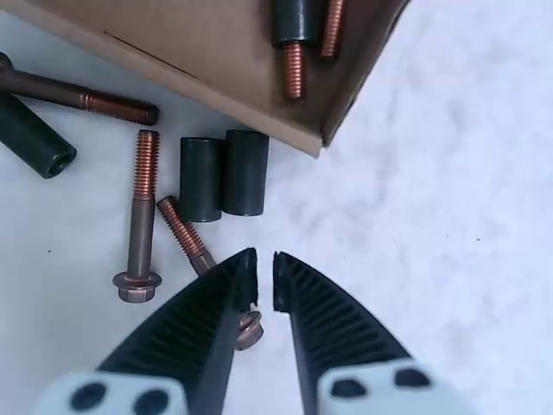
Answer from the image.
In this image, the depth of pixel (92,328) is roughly 0.185 m.
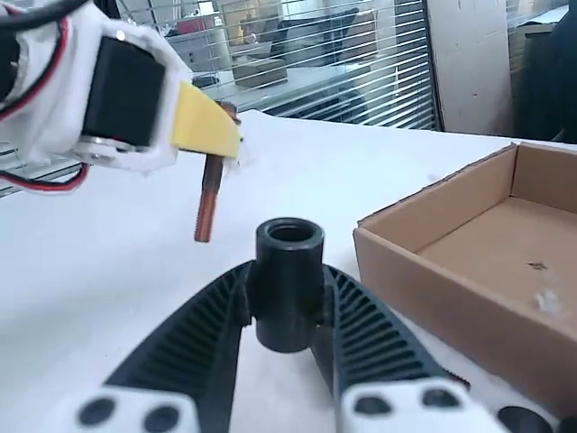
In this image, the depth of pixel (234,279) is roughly 0.116 m.
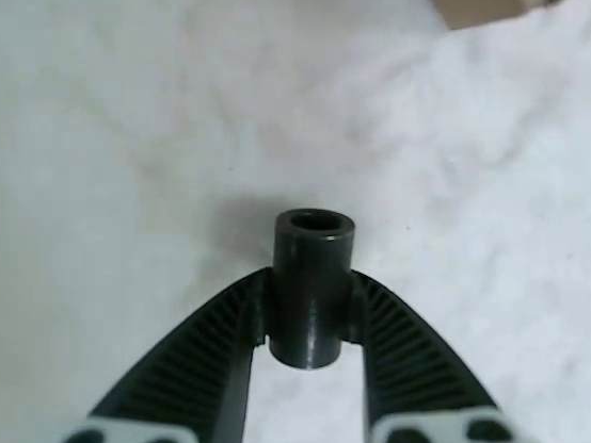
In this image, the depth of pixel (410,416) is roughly 0.078 m.
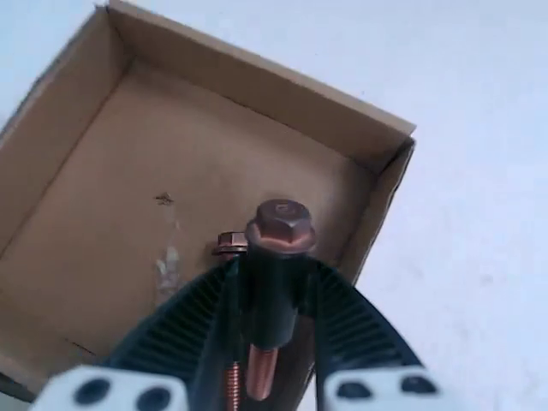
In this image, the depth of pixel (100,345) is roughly 0.177 m.
